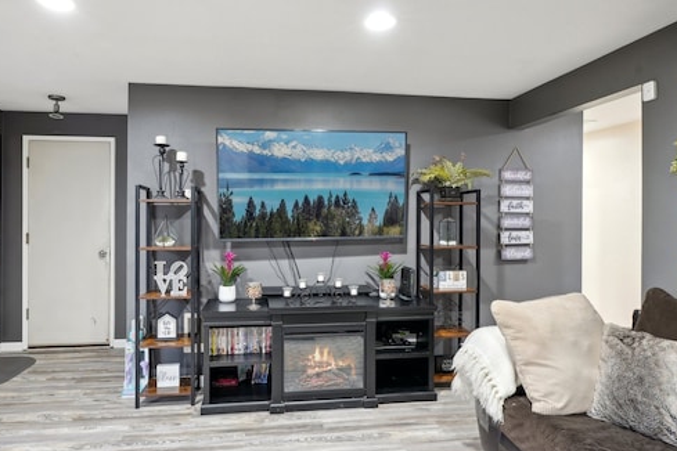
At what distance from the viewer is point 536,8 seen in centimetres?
223

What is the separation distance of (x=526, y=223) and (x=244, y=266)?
8.06 ft

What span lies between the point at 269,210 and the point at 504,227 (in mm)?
2035

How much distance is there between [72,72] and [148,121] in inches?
23.3

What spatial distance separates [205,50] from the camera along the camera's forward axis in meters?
2.64

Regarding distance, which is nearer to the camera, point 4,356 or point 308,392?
point 308,392

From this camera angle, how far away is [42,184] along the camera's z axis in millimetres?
4140

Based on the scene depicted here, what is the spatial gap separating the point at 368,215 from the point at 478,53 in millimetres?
1394

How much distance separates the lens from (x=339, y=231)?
348cm

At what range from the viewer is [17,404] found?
291 cm

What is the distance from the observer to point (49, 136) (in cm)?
413

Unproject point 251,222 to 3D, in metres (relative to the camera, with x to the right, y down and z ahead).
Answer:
(-0.69, -0.03, 3.33)

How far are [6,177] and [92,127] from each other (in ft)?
3.14

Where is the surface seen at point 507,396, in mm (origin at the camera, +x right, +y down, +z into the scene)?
(799, 815, 2105)

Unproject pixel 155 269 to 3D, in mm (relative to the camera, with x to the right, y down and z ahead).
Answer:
(-1388, 330, 3183)

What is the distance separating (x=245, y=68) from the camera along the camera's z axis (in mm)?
2967

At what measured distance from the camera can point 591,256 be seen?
17.0 feet

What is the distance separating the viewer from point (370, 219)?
3528mm

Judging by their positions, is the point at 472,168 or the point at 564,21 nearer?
the point at 564,21

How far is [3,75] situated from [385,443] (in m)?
3.67

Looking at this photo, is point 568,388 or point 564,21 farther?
point 564,21

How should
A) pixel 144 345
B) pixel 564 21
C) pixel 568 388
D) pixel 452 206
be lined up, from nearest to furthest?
pixel 568 388 < pixel 564 21 < pixel 144 345 < pixel 452 206

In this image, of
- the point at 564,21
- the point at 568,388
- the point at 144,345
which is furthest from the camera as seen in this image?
the point at 144,345
